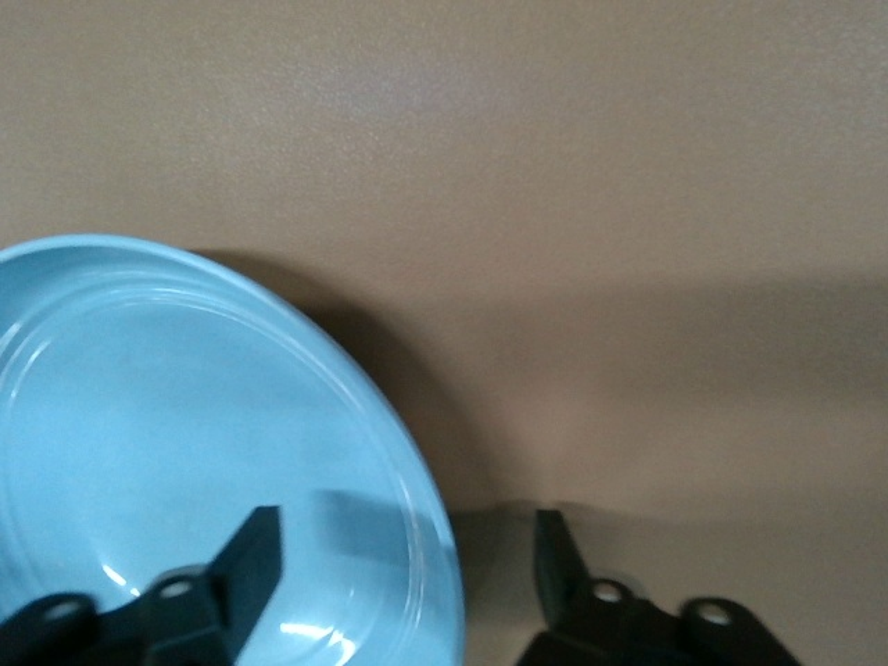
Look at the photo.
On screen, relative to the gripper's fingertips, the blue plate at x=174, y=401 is higher.
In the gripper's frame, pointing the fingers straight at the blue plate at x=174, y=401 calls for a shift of 8 cm left and 4 cm up.
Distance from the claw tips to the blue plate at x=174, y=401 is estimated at 9 cm.
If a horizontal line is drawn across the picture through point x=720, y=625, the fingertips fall above it.
